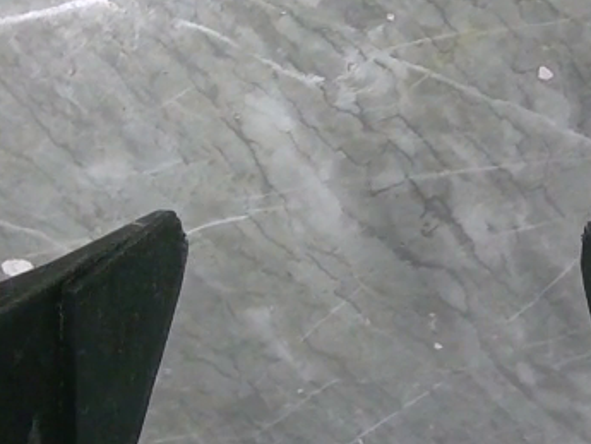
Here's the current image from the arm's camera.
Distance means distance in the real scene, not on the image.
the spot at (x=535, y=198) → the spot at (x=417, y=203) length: 3.7 centimeters
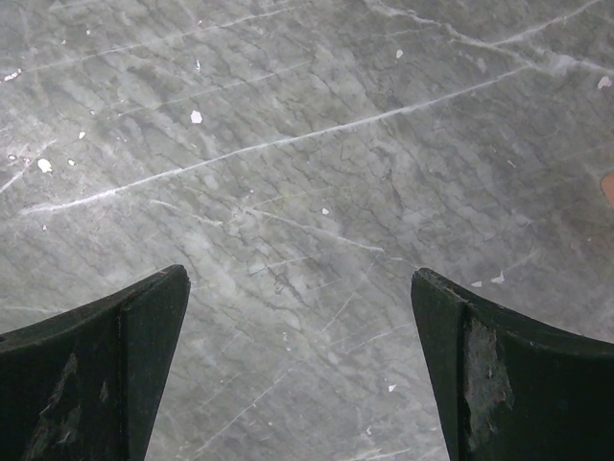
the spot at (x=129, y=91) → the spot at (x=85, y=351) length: 18.9 centimeters
